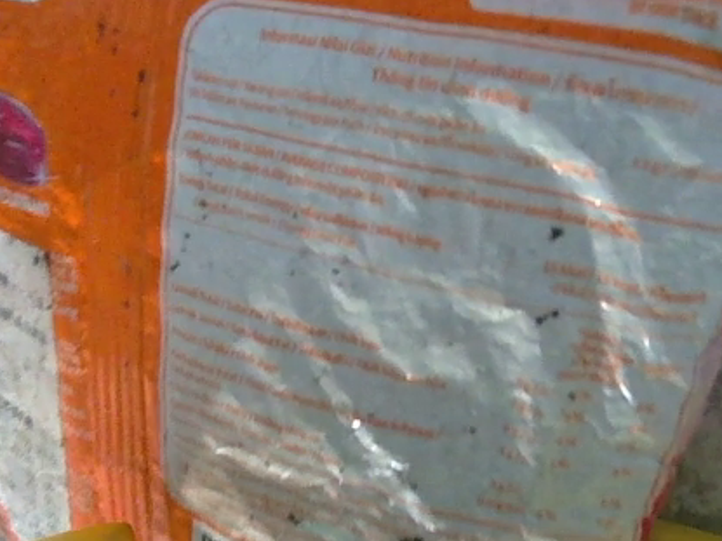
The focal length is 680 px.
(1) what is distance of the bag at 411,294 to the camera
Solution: About 6.6 cm.
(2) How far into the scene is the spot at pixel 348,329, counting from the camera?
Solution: About 7.0 cm.
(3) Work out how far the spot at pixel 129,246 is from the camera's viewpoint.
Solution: About 8.0 cm.
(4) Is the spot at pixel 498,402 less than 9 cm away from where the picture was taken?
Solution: Yes.
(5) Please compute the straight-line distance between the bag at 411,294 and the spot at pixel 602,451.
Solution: About 2.4 cm.
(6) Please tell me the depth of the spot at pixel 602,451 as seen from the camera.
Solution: About 6.6 cm.
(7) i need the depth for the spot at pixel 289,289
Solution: About 7.1 cm.
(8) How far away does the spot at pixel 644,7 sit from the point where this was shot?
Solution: About 5.4 cm.
